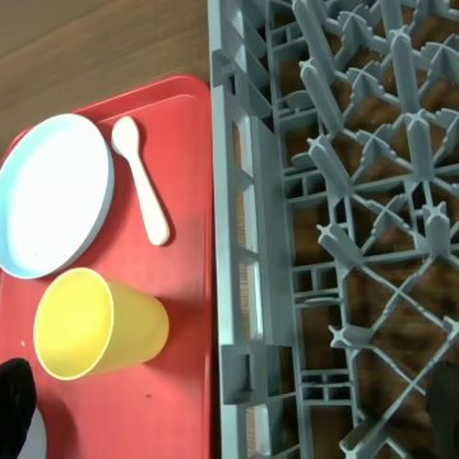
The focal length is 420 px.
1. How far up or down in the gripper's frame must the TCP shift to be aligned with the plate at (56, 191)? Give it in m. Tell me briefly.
Shift 0.081m down.
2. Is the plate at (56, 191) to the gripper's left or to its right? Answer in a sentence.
From the hand's current position, the plate at (56, 191) is to the left.
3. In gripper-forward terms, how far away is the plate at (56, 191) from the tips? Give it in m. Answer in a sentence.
Only counting the approach direction, the plate at (56, 191) is forward of the fingertip plane by 0.358m.
